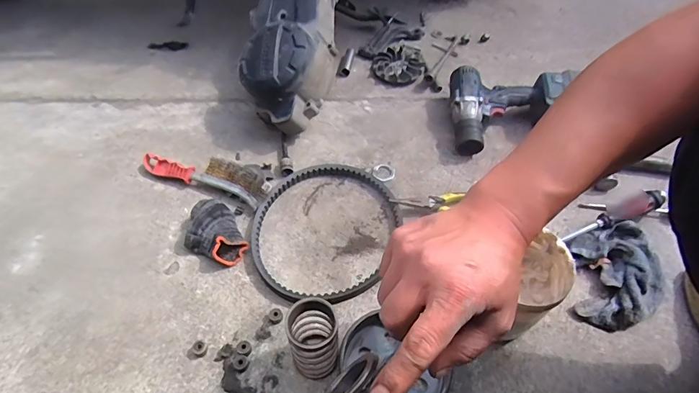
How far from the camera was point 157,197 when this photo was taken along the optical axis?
68.6 centimetres

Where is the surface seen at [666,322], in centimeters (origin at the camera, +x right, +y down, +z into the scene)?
(42.9, 17.0, 57.1)

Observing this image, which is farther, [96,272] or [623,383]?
[96,272]

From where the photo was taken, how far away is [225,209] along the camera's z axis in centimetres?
64.5

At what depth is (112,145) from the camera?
0.748m

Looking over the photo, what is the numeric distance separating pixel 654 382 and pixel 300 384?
439 millimetres

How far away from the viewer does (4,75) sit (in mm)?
832

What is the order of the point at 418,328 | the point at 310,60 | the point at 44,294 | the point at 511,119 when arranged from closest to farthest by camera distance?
the point at 418,328, the point at 44,294, the point at 310,60, the point at 511,119

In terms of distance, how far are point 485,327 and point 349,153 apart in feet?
1.632

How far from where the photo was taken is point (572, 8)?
1.033 metres

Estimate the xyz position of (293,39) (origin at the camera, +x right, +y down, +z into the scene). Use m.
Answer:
(-0.092, -0.258, 0.692)

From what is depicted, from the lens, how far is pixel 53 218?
0.658 m

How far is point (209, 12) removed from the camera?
961mm

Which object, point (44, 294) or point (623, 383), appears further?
point (44, 294)

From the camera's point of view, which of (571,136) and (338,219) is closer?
(571,136)

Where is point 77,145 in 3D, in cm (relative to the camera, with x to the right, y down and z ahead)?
(-48.2, -9.1, 74.9)

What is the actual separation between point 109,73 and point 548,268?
892 millimetres

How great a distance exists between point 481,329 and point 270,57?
555 millimetres

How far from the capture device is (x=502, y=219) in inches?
12.08

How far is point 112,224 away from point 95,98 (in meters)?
0.324

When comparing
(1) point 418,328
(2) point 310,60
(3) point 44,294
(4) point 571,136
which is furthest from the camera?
(2) point 310,60

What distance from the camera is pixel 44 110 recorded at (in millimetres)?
800

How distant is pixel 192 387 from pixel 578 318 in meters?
0.512
